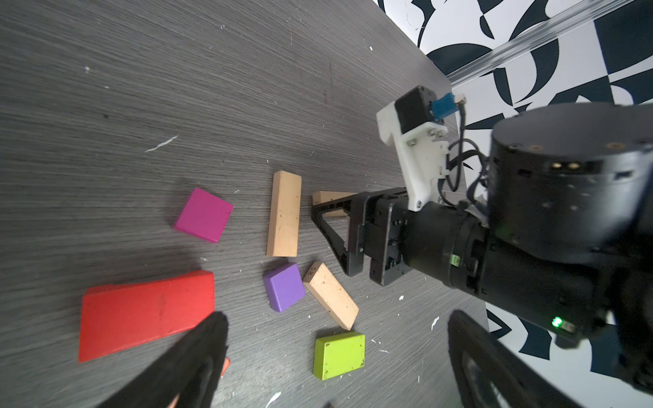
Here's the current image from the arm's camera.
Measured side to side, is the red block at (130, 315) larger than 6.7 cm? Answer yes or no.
no
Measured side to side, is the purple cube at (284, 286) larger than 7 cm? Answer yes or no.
no
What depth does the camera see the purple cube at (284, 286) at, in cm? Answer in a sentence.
From the lens, the purple cube at (284, 286) is about 20.2 cm away.
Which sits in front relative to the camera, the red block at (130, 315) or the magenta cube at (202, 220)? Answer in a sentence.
Comparing how far the red block at (130, 315) and the magenta cube at (202, 220) are from the camera, the nearer is the red block.
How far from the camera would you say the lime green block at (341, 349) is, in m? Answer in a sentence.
Looking through the camera, the lime green block at (341, 349) is about 0.233 m away.
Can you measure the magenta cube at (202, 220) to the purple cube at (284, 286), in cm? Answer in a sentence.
Measured in 3D, the distance from the magenta cube at (202, 220) to the purple cube at (284, 286) is 8.6 cm.
